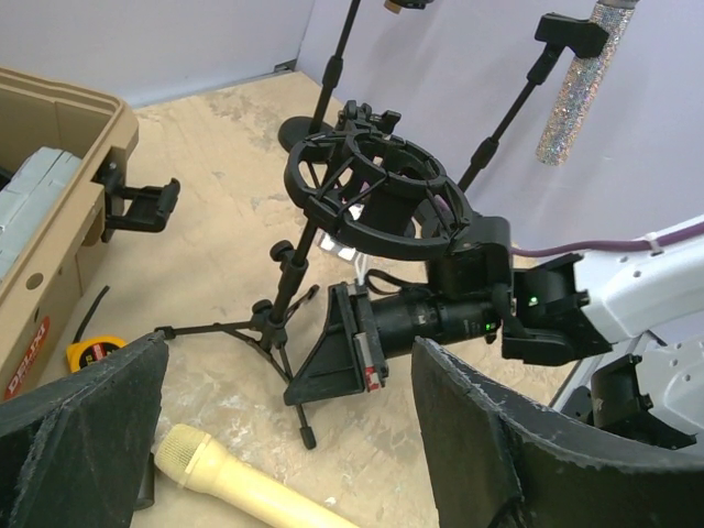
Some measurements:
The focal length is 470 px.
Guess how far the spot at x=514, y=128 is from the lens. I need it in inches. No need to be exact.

About 30in

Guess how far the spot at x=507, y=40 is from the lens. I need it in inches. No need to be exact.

About 28in

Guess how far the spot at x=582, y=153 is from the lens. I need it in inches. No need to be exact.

About 28in

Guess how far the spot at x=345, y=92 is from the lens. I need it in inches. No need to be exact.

About 36in

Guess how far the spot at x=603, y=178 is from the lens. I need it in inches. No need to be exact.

About 28in

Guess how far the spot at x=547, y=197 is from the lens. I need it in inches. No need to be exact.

About 30in

